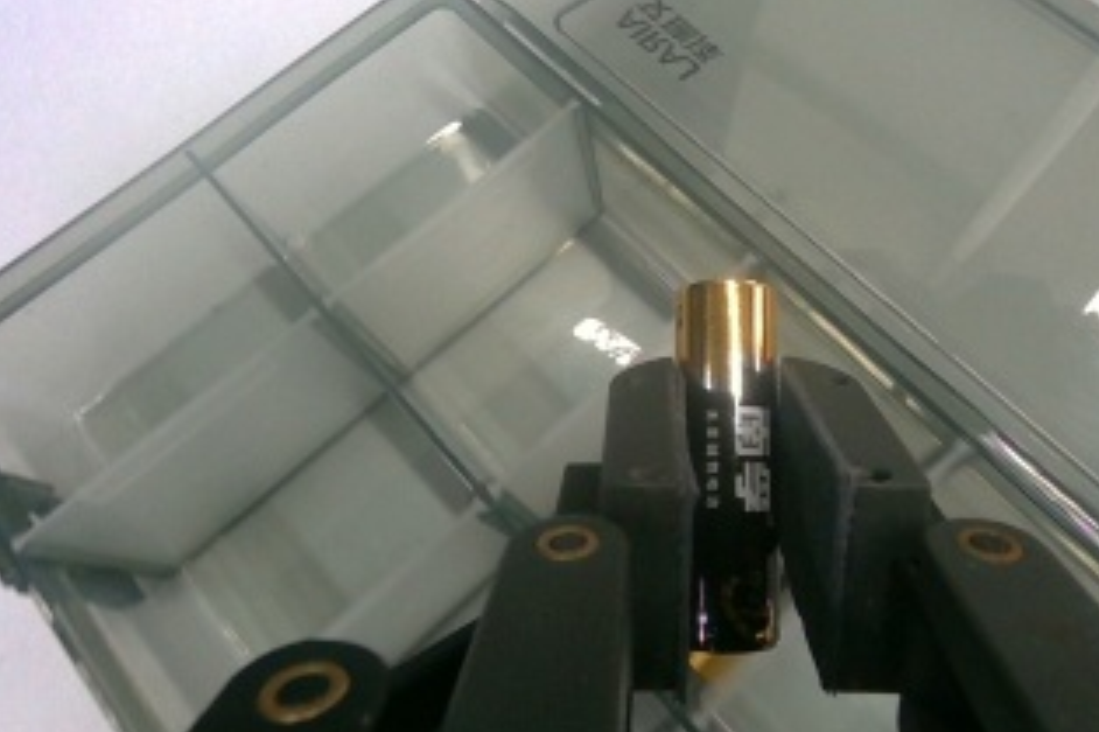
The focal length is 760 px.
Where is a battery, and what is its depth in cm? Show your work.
Location: (726, 446)
Edge pixels: (728, 281), (728, 653)
Size in pixels = 653 - 281 = 372 px
Physical size ~ 4.8 cm
Distance from the camera = focal length * physical size / size in pixels = 760 * 4.8 / 372 = 9.8 cm
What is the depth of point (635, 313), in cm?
17.8
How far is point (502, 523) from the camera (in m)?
0.132
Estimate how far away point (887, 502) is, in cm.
7.3
